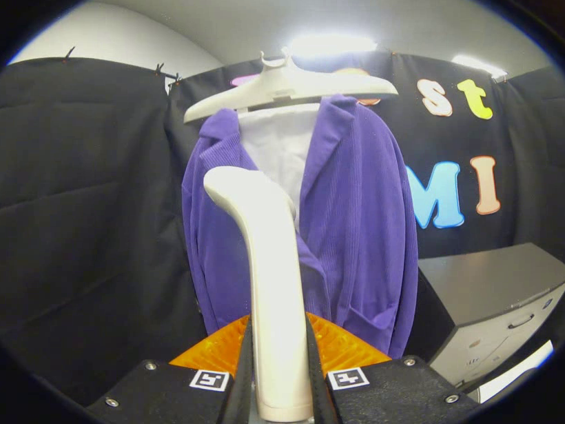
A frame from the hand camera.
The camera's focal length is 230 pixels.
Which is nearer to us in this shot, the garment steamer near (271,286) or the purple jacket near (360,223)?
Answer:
the garment steamer
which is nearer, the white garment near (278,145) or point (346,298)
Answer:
point (346,298)
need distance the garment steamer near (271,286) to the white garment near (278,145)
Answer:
approximately 26.6 cm
